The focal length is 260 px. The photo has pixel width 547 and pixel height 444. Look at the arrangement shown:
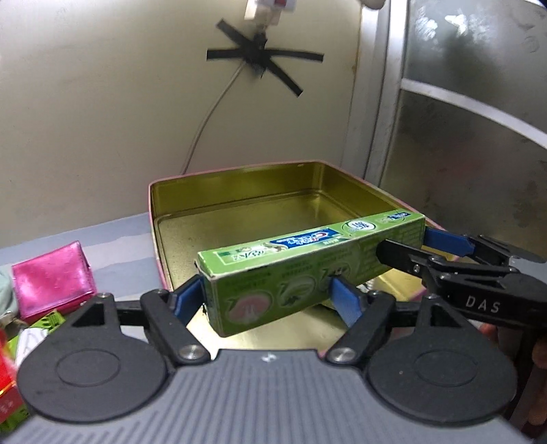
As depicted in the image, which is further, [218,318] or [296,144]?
[296,144]

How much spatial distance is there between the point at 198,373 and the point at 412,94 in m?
0.532

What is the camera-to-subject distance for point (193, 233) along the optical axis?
31.7 centimetres

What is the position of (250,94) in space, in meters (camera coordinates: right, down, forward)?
(-0.038, -0.215, 0.383)

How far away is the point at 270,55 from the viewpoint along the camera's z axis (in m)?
0.356

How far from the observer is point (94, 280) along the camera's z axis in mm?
237

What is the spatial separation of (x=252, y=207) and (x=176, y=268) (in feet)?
0.526

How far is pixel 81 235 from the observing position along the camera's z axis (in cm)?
30.8

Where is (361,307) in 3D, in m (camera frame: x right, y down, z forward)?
(0.036, 0.034, 0.094)

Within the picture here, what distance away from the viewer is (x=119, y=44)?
9.62 inches

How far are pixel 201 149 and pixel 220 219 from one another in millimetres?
134

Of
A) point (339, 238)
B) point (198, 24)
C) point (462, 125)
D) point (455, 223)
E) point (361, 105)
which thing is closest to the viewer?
point (339, 238)

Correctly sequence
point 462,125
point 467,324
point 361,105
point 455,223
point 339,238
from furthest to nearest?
point 361,105
point 455,223
point 462,125
point 339,238
point 467,324

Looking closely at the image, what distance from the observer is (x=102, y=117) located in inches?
11.44

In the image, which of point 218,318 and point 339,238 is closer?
point 218,318

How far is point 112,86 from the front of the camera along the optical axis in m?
0.275

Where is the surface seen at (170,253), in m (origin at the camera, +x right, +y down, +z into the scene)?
(-0.122, 0.036, 0.282)

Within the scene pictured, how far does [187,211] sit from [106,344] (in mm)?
311

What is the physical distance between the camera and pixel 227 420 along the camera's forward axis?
4.0 cm

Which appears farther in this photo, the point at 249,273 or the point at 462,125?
the point at 462,125

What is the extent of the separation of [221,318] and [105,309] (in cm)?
5.3

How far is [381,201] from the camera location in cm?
32.0

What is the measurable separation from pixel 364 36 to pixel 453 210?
389 mm
